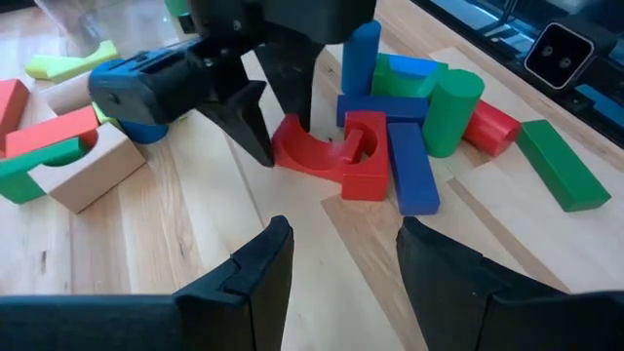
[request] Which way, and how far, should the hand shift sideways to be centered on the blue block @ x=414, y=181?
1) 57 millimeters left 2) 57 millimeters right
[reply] 2) 57 millimeters right
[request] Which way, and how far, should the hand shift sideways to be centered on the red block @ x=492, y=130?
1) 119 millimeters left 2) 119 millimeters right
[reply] 2) 119 millimeters right
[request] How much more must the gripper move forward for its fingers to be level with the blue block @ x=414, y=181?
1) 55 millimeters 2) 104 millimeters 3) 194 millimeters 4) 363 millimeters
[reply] 2) 104 millimeters
